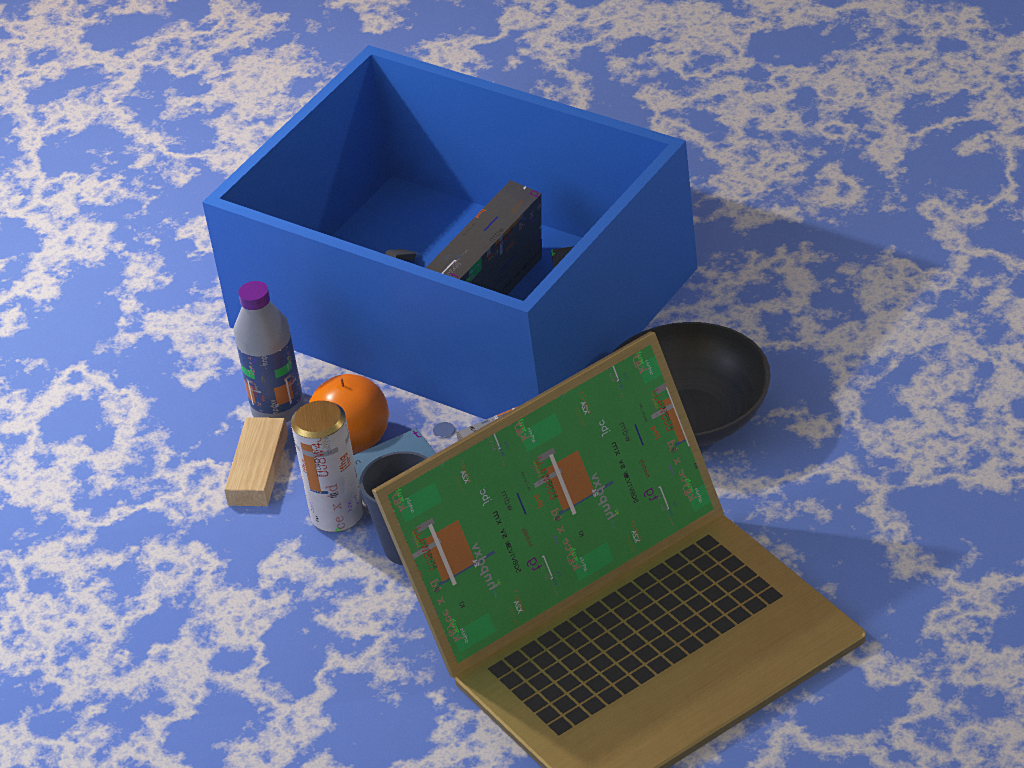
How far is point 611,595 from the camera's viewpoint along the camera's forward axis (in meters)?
3.059

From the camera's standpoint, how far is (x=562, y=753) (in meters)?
2.918

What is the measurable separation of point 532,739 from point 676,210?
664 mm

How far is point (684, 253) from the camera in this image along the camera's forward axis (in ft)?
11.119

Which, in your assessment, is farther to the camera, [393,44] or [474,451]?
[393,44]

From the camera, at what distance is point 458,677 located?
9.850 ft

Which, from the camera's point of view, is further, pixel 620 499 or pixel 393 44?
pixel 393 44

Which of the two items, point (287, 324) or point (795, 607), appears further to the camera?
point (287, 324)

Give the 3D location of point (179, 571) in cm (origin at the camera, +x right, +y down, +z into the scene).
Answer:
(-32.5, 18.3, 316.6)

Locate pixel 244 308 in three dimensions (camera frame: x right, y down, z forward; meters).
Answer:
(-0.267, -0.075, 3.238)

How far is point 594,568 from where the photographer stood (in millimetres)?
3063

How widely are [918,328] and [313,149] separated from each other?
2.197ft

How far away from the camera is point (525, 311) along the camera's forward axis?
313.9cm

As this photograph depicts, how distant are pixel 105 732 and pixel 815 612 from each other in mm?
670

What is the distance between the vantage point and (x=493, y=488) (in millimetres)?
3001

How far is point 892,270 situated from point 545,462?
0.551m

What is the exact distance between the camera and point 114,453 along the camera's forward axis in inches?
130.19
